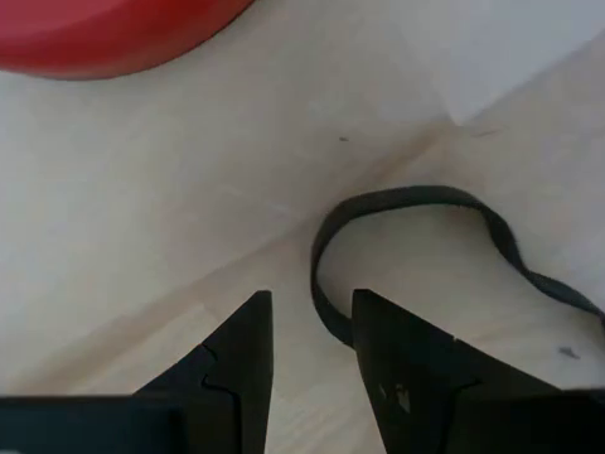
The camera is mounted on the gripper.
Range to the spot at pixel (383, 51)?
0.107 m.
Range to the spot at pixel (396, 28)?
0.105 m.
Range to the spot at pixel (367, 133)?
0.113 m.
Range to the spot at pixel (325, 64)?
0.108 m.
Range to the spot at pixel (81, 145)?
0.112 m.
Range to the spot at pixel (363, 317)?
0.094 m.
